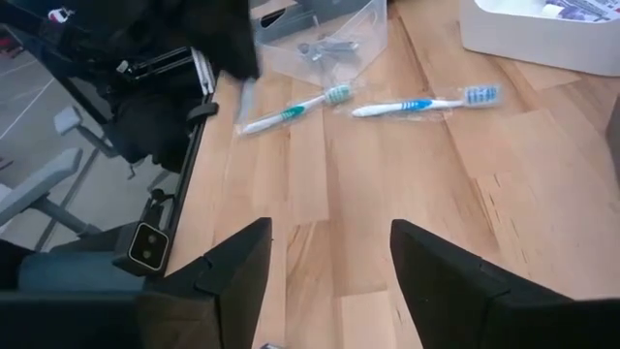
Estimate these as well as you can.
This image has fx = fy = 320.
> How big is the sideways gap from the hand to the white bin at (567, 44), and which way, in centimetres? Leave out the unit. Use signs: + is left.
-24.6
> how far ahead of the gripper tips is the white bin at (567, 44) along its axis
In centimetres, please. Leave out the unit.
23.8
